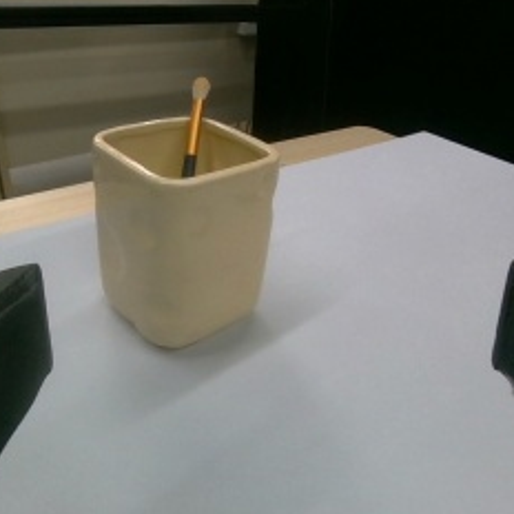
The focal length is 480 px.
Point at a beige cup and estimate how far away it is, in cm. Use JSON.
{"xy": [182, 227], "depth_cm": 22.9}
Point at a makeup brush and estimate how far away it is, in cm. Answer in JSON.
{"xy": [202, 85], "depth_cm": 29.4}
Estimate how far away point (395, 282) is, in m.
0.36
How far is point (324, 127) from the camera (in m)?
1.56
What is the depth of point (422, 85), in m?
1.19
